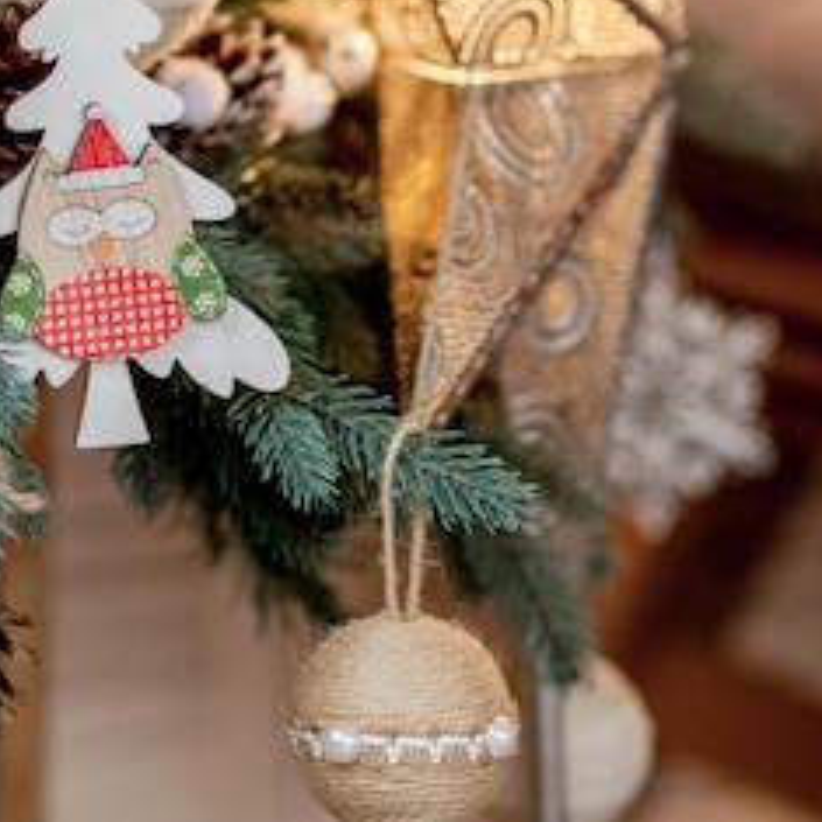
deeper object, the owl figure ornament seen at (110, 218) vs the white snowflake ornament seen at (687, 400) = white snowflake ornament
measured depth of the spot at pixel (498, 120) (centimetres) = 92.6
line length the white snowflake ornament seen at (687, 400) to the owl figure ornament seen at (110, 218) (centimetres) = 40.2
